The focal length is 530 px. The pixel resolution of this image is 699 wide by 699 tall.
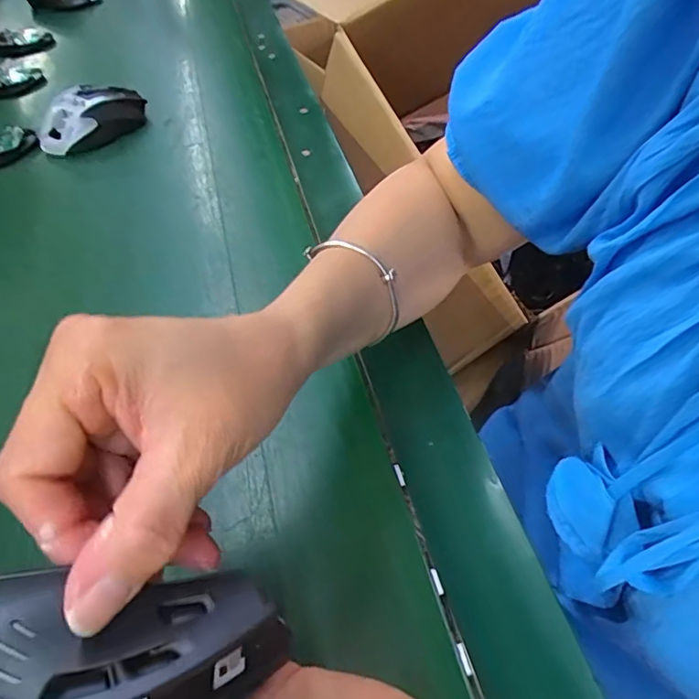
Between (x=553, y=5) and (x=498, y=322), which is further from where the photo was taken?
(x=498, y=322)

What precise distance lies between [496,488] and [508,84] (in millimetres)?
206

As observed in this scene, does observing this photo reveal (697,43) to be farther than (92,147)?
No

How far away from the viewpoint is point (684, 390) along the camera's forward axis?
19.8 cm

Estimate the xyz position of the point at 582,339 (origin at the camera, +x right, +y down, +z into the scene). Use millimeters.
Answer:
(111, -5, 255)

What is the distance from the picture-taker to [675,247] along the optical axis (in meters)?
0.197

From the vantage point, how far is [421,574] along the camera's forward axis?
318 millimetres

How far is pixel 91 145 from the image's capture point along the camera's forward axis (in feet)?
1.763

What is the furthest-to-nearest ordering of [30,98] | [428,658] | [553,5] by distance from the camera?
[30,98] → [428,658] → [553,5]

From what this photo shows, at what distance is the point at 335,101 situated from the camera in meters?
0.583

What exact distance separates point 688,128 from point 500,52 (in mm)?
123

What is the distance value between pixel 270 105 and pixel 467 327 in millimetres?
336

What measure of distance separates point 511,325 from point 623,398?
0.814ft

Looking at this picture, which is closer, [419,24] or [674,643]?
[674,643]

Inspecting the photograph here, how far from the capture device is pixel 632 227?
0.215 metres

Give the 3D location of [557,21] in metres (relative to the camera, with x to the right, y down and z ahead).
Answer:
(0.095, -0.150, 0.245)

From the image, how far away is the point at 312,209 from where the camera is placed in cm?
45.9

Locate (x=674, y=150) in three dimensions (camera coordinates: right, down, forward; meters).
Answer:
(0.117, -0.071, 0.192)

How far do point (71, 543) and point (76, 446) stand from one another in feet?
0.089

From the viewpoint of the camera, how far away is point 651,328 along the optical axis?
0.692ft

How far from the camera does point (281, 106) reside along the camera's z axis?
57.9 centimetres

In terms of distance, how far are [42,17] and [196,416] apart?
0.958 m

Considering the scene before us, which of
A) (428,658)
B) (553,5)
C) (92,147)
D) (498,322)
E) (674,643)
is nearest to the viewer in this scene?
(674,643)
